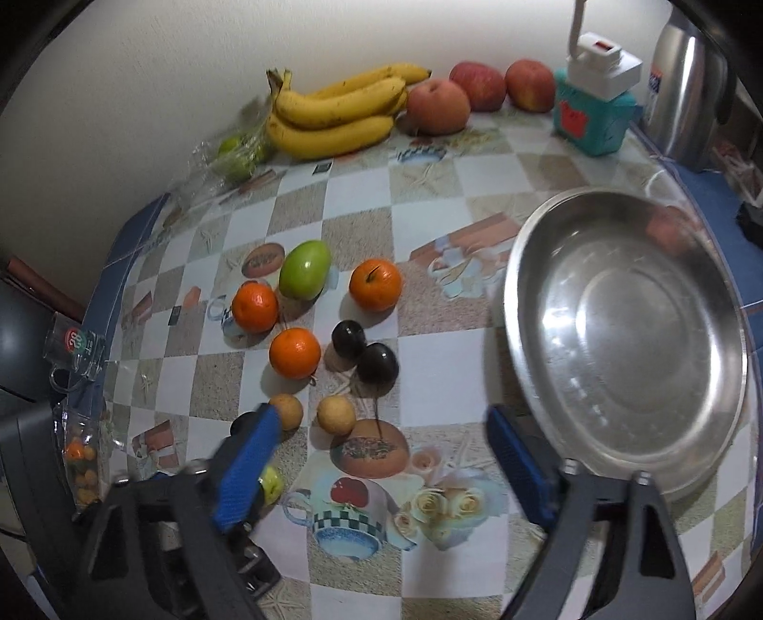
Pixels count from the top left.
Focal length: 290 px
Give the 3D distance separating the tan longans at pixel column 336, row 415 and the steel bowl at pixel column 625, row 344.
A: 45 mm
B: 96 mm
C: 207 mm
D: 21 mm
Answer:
C
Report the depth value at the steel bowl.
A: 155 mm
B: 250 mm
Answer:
A
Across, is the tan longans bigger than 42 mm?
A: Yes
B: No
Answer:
B
